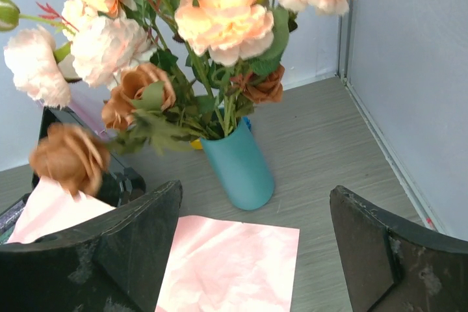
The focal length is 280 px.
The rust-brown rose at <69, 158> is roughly 4.3 centimetres across.
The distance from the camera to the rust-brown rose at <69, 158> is 17.1 centimetres.
